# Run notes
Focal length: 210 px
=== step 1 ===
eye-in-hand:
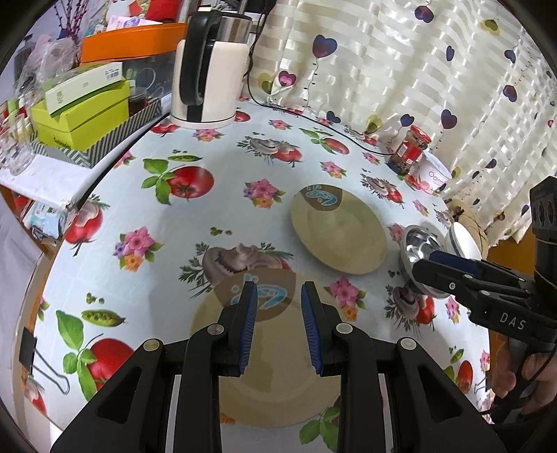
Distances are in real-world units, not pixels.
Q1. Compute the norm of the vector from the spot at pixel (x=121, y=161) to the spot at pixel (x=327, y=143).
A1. around 42.5 centimetres

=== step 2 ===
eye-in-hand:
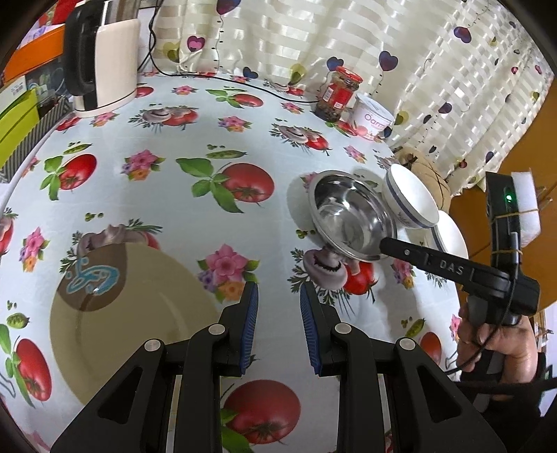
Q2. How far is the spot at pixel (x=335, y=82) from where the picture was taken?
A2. around 36.4 centimetres

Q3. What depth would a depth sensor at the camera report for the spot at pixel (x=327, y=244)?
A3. around 24.8 centimetres

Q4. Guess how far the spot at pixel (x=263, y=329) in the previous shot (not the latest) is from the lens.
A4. around 18.6 centimetres

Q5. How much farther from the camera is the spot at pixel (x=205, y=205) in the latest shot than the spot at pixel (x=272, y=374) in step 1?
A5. 5.9 centimetres

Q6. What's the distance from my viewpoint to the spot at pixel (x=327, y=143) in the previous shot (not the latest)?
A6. around 45.7 centimetres

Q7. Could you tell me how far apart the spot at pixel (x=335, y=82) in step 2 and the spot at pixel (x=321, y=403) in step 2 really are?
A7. around 53.4 centimetres

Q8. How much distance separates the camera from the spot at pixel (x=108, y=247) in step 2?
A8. around 13.3 centimetres

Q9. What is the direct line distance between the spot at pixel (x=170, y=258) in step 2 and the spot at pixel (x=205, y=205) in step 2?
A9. around 8.8 centimetres

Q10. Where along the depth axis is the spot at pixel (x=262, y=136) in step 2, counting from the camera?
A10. around 32.1 centimetres

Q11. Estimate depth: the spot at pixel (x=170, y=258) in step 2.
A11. around 15.0 centimetres

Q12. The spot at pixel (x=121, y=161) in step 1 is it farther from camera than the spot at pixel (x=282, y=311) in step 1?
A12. yes

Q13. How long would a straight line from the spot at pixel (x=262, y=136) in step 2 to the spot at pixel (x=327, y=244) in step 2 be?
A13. around 20.3 centimetres

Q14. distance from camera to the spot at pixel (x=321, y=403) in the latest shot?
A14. around 15.2 centimetres

